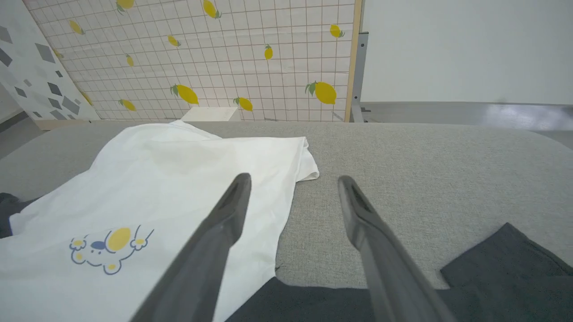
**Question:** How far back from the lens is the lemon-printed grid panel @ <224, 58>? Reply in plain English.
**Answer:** Looking through the camera, the lemon-printed grid panel @ <224, 58> is about 0.815 m away.

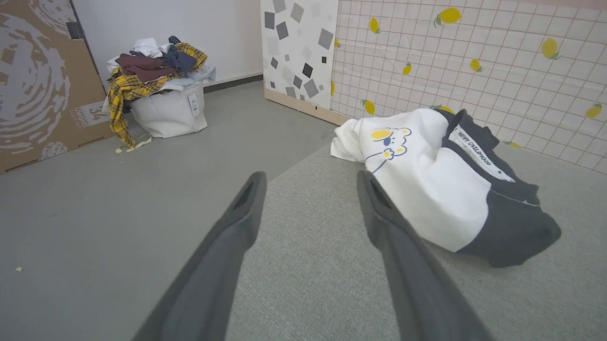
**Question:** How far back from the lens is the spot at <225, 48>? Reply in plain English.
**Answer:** Looking through the camera, the spot at <225, 48> is about 1.660 m away.

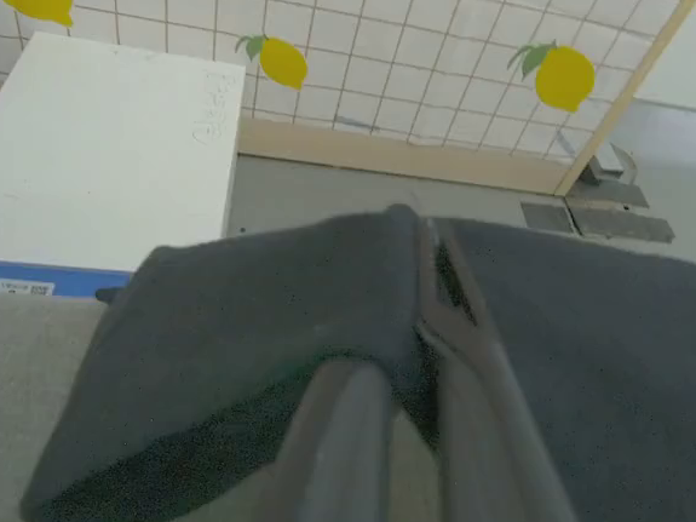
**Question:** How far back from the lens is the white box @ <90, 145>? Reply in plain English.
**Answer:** Looking through the camera, the white box @ <90, 145> is about 0.547 m away.

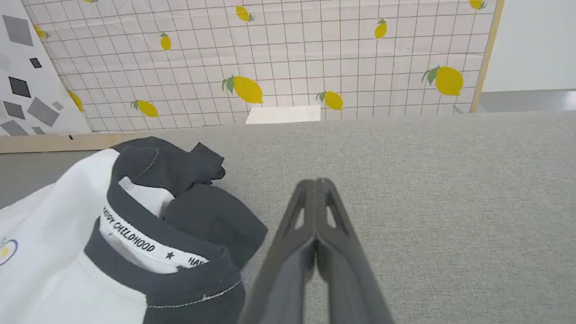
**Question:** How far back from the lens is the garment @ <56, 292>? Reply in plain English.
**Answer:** Looking through the camera, the garment @ <56, 292> is about 0.167 m away.

